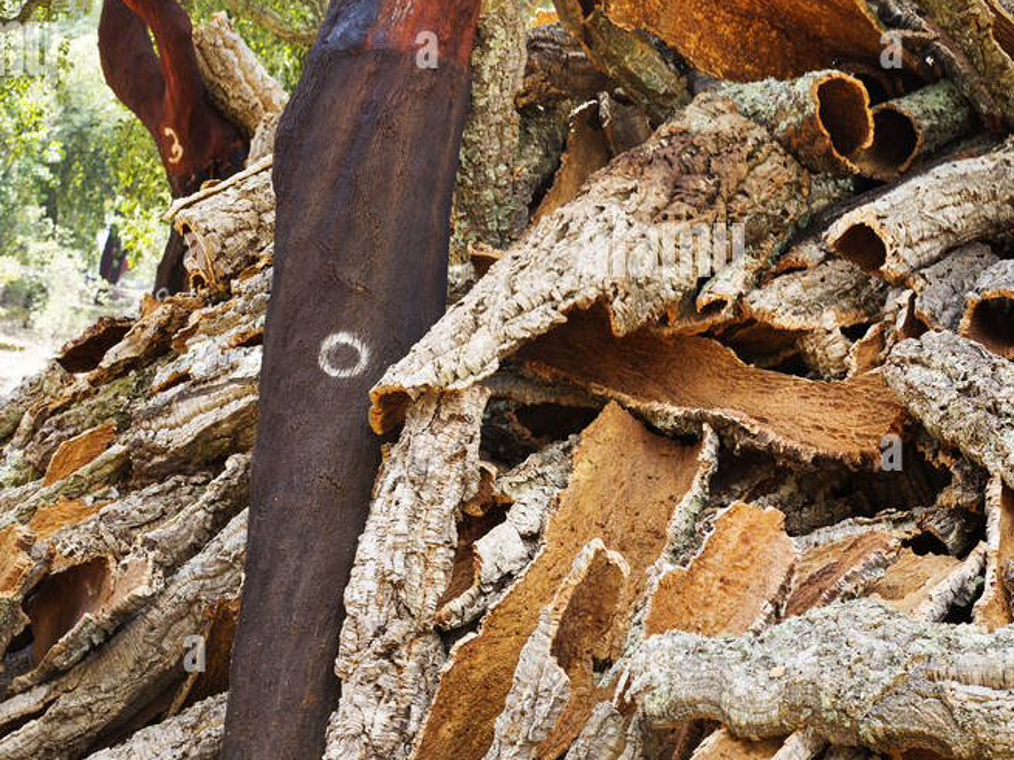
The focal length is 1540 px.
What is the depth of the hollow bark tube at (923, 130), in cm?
418.0
